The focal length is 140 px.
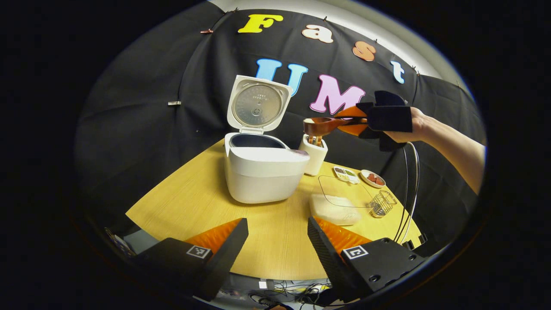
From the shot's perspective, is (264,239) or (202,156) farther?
(202,156)

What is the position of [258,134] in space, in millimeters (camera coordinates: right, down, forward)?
(-70, -106, 538)

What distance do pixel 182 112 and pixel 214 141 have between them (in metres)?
0.33

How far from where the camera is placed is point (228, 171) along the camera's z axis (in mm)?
341

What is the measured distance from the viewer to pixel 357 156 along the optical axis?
86.7 cm

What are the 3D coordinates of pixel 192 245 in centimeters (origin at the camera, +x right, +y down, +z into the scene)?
(-6.4, 7.6, 6.9)

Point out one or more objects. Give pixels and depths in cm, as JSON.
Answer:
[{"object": "chopstick holder", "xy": [314, 155], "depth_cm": 58.9}, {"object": "open rice cooker", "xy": [262, 172], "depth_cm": 32.1}, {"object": "table", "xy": [193, 202], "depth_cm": 32.7}]

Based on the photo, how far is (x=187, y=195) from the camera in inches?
13.51

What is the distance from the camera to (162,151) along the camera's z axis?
678 mm

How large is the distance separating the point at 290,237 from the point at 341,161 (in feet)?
2.50

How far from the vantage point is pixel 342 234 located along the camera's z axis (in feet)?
0.33

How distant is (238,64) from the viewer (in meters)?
0.65

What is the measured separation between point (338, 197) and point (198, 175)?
547mm

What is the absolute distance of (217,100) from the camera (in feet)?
2.40

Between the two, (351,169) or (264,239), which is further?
(351,169)

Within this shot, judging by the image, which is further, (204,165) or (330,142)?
(330,142)

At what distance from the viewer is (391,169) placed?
762mm

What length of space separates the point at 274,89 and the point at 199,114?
0.57m
